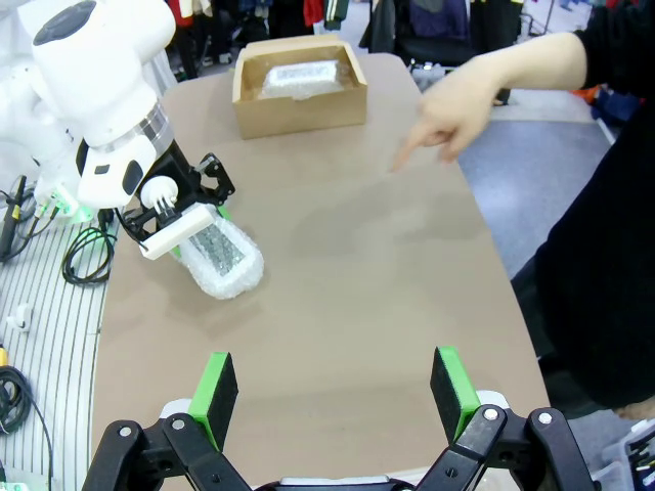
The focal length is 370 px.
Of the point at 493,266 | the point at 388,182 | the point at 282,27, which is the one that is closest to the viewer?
the point at 493,266

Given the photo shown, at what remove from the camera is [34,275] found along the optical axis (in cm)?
69.9

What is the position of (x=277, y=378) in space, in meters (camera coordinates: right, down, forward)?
(-0.061, 0.152, 0.432)

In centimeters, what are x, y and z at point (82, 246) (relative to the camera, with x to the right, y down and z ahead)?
(-55.9, -1.7, 72.2)

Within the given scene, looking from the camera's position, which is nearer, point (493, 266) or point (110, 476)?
point (110, 476)

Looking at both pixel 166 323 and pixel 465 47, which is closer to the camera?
pixel 166 323

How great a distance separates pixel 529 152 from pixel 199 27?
250.1 cm

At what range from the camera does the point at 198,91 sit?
2.639 feet

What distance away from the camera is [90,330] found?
0.619 metres

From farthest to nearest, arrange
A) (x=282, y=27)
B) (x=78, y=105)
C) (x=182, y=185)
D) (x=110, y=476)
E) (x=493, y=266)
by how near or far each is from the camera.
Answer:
(x=282, y=27) > (x=493, y=266) > (x=182, y=185) > (x=78, y=105) > (x=110, y=476)

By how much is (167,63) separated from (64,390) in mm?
2027

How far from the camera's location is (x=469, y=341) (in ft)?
1.455

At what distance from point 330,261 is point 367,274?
0.186 feet

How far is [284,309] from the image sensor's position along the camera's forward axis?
0.484 m

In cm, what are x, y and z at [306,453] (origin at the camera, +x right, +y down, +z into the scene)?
(-2.5, 22.6, 38.0)

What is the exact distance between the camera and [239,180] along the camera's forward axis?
0.621m

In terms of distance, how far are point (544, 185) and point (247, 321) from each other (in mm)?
1894

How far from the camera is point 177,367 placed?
0.444m

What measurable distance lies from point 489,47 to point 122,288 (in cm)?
239.1

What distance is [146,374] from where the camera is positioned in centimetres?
43.8

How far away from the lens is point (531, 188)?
5.819 ft

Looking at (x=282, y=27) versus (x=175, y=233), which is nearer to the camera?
(x=175, y=233)

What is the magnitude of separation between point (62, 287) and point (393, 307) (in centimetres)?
69.8
